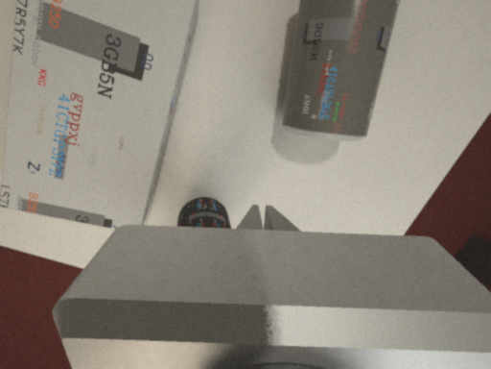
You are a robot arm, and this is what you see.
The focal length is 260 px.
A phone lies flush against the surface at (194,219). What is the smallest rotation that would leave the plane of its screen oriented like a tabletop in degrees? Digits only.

90

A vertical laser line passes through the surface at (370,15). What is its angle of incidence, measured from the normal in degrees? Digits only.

0

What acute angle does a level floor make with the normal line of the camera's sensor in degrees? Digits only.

69

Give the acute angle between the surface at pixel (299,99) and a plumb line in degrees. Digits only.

26

